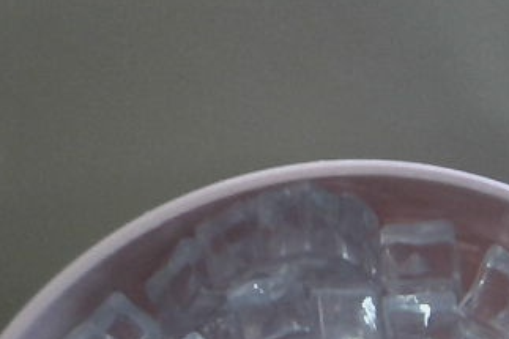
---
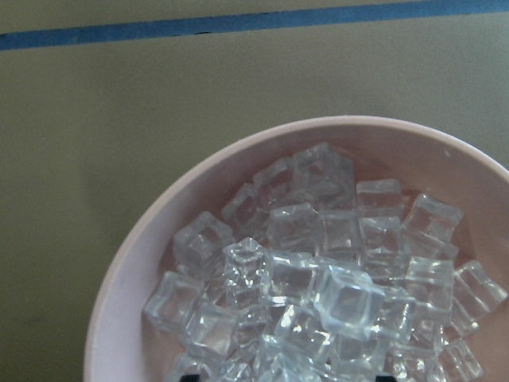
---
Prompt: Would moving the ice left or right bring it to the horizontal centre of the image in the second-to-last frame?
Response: Left.

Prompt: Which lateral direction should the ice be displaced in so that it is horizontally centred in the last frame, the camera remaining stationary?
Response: Right.

